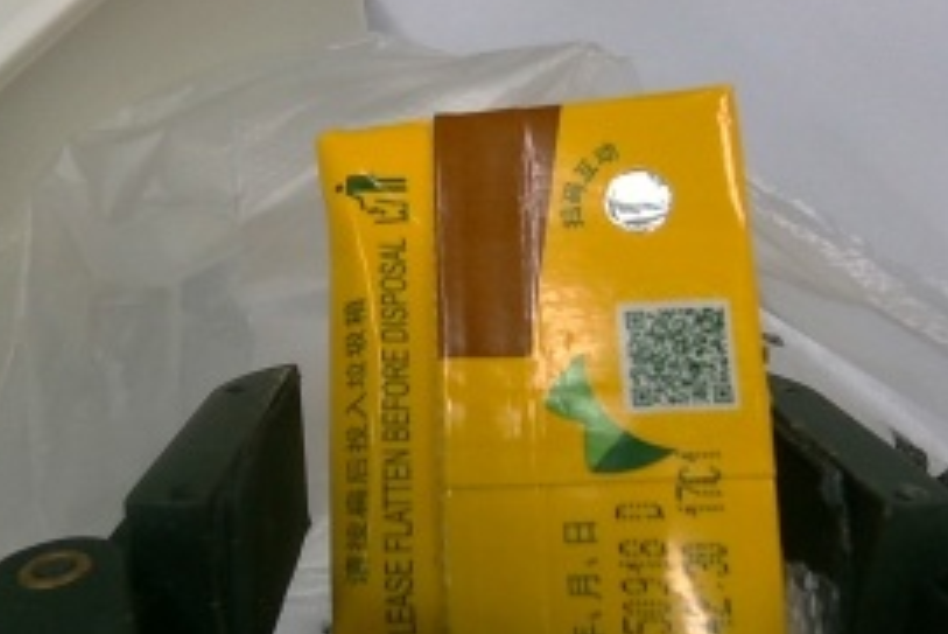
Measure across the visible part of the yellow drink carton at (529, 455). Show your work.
True size ≈ 3.8 cm
Endpoints: (330, 460), (770, 449)
Apparent size = sqrt((770 - 330)^2 + (460 - 449)^2) = 440 px
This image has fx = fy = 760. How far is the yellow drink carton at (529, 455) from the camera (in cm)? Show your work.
Distance = focal length * true size / apparent size = 760 * 3.8 / 440 = 6.6 cm
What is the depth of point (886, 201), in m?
0.177
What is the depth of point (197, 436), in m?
0.081
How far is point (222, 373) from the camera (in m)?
0.173
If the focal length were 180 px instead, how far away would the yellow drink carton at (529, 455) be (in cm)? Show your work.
Distance = focal length * true size / apparent size = 180 * 3.8 / 440 = 1.6 cm
